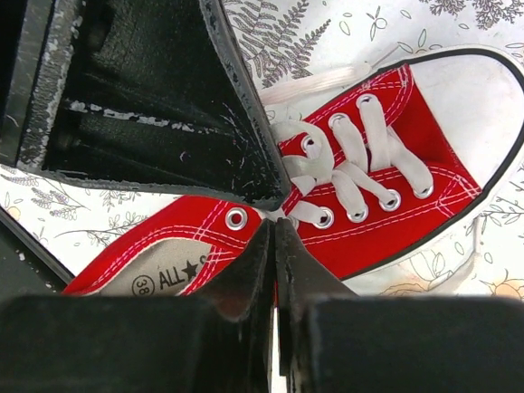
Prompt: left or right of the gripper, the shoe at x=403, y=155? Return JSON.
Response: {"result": "right"}

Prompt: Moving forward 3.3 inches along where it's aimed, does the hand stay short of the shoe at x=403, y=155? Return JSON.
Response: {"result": false}

